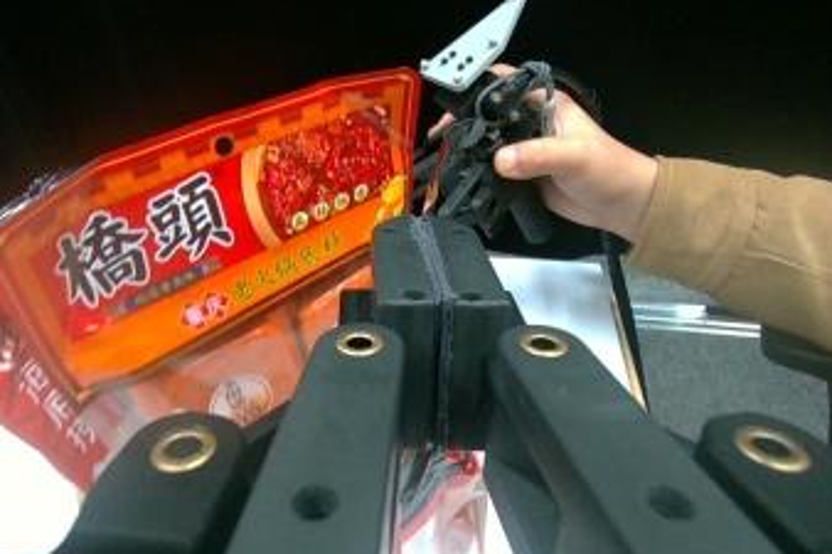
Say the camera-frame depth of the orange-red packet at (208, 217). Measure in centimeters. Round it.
The orange-red packet at (208, 217) sits about 22 cm away.
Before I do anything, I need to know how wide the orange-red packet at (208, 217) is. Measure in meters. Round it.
That'd be about 0.09 m.
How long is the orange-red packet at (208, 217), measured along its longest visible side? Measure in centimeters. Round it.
It measures roughly 19 cm.
